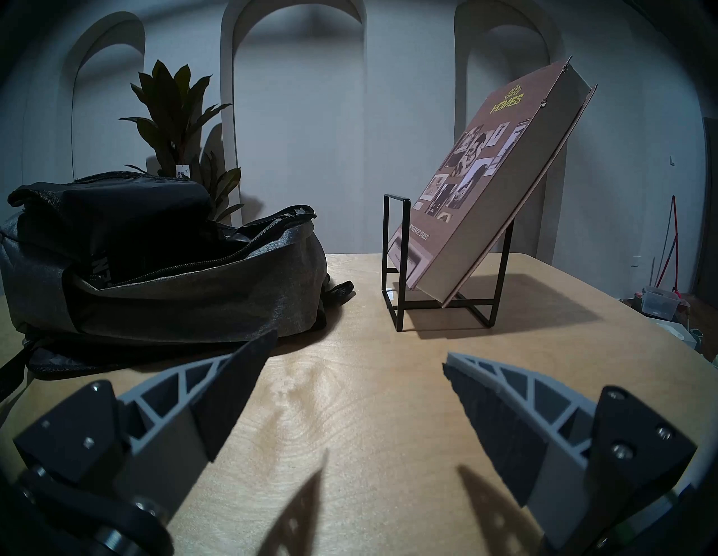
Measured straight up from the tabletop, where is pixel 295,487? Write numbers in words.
Zero millimetres

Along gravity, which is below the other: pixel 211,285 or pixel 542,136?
Pixel 211,285

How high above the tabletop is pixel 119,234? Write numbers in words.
One hundred nineteen millimetres

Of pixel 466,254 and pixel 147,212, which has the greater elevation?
Pixel 147,212

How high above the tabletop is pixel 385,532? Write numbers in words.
Zero millimetres

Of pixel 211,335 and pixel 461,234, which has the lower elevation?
Pixel 211,335

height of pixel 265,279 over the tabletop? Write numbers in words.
Seventy-six millimetres

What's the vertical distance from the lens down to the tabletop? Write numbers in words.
One hundred fifty-six millimetres

